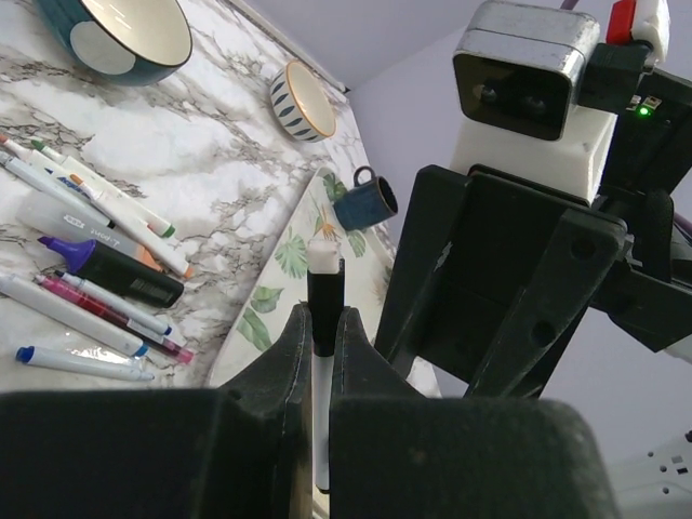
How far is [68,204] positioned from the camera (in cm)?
27.9

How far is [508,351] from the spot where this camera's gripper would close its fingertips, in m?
0.066

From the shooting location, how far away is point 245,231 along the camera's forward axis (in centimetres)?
45.0

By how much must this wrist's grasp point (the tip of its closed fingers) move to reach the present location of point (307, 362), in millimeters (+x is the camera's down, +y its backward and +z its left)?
(4, 53, 3)

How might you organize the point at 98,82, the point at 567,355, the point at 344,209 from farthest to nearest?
1. the point at 567,355
2. the point at 344,209
3. the point at 98,82

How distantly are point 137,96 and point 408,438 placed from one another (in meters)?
0.431

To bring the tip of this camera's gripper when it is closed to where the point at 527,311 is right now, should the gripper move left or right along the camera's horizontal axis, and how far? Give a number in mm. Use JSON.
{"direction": "right", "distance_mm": 71}

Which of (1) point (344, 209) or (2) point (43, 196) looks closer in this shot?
(2) point (43, 196)

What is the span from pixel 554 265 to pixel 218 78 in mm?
476

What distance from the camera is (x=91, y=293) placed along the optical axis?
276 mm

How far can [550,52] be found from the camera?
13.1 centimetres

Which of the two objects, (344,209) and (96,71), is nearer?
(96,71)

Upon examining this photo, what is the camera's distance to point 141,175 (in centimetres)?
35.3

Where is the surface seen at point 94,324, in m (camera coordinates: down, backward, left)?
(0.039, -0.271, 0.164)

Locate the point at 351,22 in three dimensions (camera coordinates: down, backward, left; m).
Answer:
(-0.431, -0.747, -0.005)

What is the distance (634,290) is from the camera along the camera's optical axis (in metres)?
0.226

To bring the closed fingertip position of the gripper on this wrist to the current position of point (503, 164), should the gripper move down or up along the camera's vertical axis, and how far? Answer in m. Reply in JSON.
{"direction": "up", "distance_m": 0.060}

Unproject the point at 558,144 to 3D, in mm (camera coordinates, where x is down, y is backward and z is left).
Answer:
(-46, -161, -80)

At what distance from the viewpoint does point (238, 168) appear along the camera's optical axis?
1.563ft

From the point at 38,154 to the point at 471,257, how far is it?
0.278 m

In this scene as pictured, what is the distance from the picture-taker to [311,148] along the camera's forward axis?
65.9cm

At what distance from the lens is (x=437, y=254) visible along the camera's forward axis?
0.170 metres

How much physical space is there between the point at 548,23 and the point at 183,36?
33.8cm

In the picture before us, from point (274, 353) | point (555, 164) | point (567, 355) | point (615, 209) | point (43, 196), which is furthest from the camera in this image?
point (567, 355)

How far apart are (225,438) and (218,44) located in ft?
1.927

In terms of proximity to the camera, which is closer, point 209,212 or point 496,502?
point 496,502

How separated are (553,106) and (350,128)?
2.433ft
